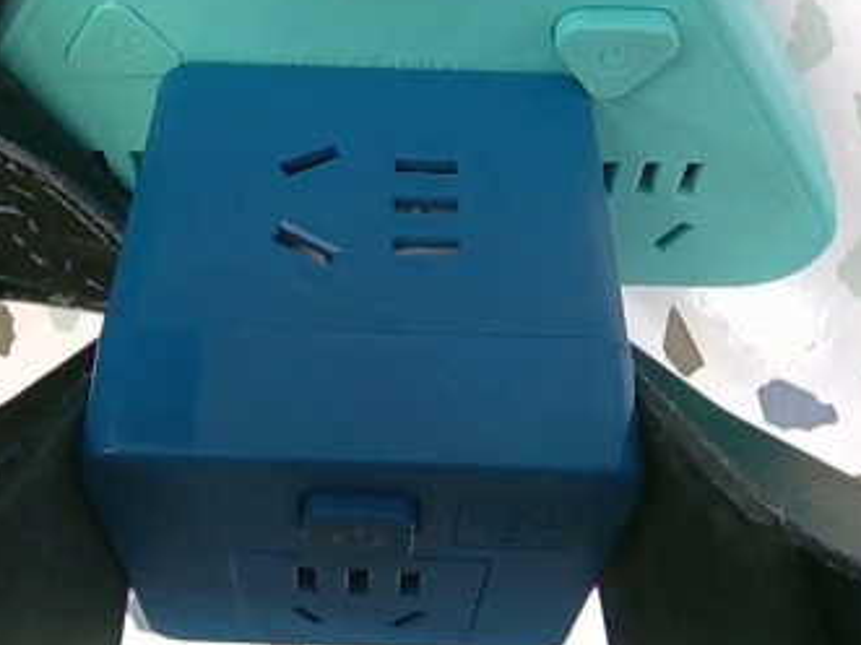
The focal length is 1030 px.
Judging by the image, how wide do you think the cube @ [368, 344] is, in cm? 5.7 cm.
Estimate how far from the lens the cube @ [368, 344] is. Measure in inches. 4.3 in.
